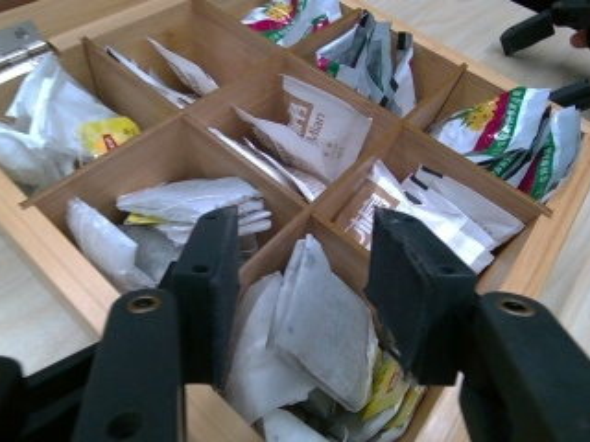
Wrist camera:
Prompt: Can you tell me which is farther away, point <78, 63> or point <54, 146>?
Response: Point <78, 63>.

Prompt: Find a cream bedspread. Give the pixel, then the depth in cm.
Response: The camera can't see the cream bedspread from here.

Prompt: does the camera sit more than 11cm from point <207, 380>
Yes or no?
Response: No.

